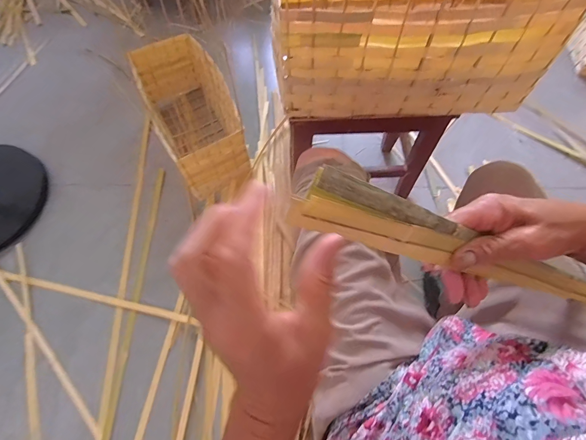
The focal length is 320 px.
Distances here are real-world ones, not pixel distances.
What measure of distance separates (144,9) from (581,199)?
5.651ft

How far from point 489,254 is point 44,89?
1.42 m

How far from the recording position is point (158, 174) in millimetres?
985

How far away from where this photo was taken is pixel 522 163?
3.289 feet

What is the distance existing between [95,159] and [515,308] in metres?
1.20

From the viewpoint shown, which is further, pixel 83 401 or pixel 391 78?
pixel 83 401

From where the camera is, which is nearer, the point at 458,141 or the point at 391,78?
the point at 391,78

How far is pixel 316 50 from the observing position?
1.513ft

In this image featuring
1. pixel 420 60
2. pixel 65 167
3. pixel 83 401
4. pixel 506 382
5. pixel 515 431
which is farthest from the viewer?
pixel 65 167

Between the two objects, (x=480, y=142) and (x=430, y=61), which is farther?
(x=480, y=142)

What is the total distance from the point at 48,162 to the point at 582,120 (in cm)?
173.0

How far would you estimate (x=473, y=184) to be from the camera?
529 mm

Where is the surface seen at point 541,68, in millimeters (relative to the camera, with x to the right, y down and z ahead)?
(383, -233, 488)

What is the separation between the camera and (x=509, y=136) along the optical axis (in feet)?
3.33

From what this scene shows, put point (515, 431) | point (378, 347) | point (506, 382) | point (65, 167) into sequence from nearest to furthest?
point (515, 431) → point (506, 382) → point (378, 347) → point (65, 167)

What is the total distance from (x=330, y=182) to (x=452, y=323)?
293 mm

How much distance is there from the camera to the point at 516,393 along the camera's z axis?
0.24m

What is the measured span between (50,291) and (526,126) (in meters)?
1.50

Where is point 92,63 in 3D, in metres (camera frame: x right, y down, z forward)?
(-0.748, -0.582, 1.180)

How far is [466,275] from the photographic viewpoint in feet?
1.00

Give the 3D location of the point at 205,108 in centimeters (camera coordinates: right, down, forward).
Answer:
(-30.9, -39.3, 111.4)

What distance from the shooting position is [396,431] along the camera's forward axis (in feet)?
0.96

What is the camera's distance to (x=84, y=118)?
1.09 m
